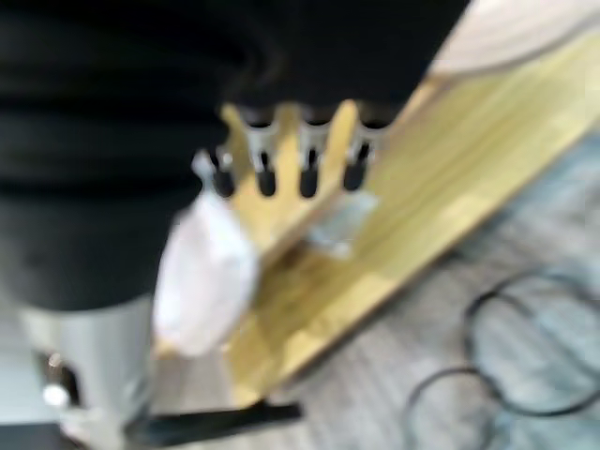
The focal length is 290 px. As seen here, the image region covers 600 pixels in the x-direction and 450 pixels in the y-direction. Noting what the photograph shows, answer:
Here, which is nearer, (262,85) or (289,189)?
(262,85)

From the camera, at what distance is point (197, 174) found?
0.085 m

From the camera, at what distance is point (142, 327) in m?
0.117

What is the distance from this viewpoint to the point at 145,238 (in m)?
0.085

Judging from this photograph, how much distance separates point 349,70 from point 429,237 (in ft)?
0.956

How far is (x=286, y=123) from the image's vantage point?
27.3cm

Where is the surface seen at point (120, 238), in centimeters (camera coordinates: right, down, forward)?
(-4.6, 0.0, 8.2)

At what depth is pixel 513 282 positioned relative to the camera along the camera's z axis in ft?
1.126

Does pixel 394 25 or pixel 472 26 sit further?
pixel 472 26

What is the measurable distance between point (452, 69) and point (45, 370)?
0.747 ft

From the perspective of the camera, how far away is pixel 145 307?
0.115 meters

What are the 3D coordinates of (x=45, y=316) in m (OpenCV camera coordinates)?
(-0.080, 0.026, 0.098)

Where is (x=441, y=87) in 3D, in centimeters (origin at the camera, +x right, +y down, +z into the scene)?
(9.0, -8.8, 17.3)

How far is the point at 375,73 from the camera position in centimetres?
7.2

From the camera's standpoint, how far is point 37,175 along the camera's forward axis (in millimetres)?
63

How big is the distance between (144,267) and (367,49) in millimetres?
87

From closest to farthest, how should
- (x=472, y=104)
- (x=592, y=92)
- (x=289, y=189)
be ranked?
(x=289, y=189) → (x=592, y=92) → (x=472, y=104)

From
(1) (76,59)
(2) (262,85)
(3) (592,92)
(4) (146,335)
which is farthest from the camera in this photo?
(3) (592,92)

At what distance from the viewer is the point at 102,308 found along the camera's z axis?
0.102 m

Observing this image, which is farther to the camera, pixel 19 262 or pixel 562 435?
pixel 562 435

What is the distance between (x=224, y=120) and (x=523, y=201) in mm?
426

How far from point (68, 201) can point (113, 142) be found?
0.019 metres

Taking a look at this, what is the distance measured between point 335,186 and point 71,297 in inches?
6.63
